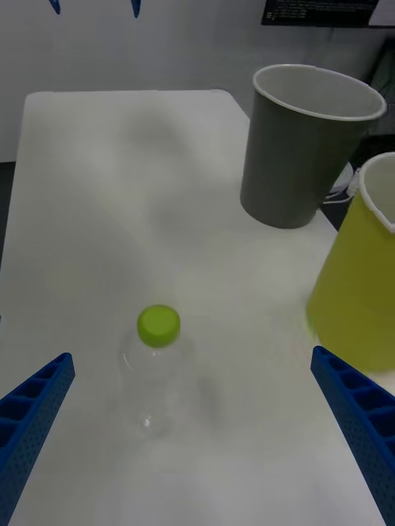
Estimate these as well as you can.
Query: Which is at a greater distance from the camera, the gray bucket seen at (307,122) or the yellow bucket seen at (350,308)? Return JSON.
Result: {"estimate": "gray bucket"}
